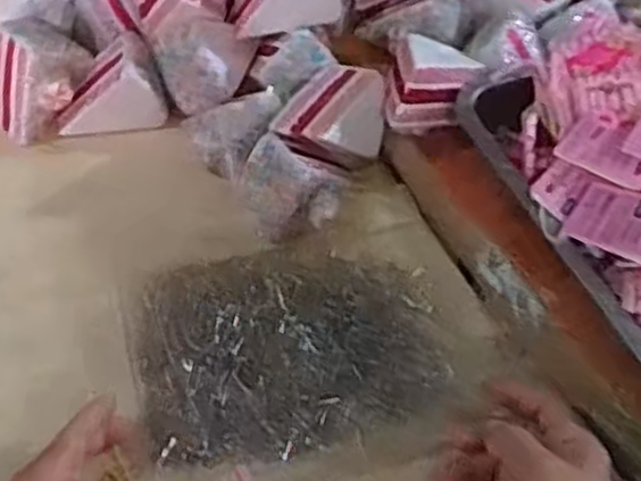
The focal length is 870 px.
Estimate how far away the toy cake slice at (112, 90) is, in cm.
71.2
